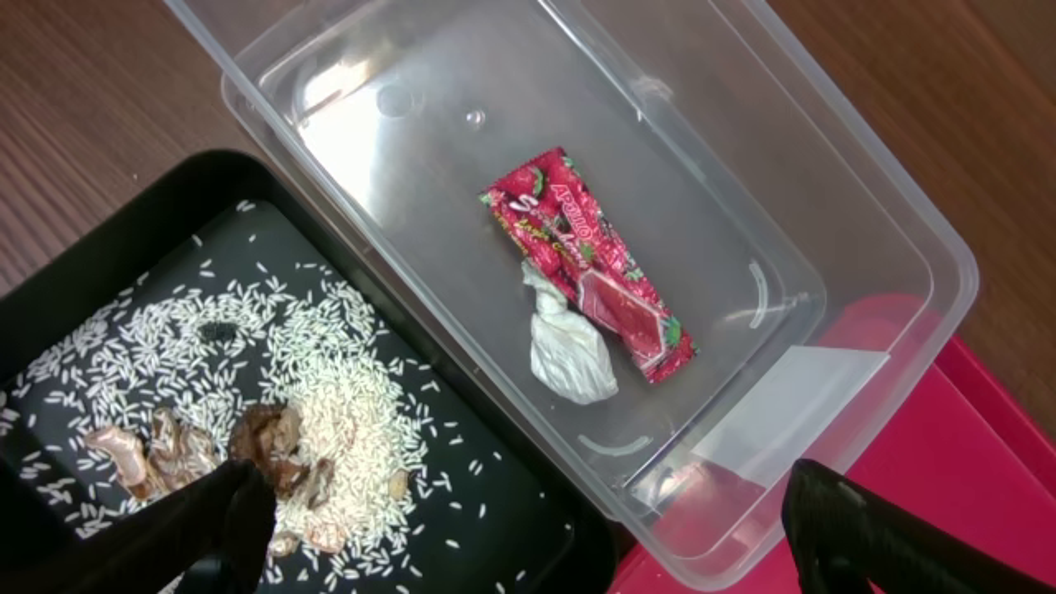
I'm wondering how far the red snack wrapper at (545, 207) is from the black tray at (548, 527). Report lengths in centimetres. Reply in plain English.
The vector from the black tray at (548, 527) to the red snack wrapper at (545, 207) has a length of 16.7 cm.
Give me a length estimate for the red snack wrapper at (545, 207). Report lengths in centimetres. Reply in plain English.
The longest measurement of the red snack wrapper at (545, 207) is around 13.4 cm.
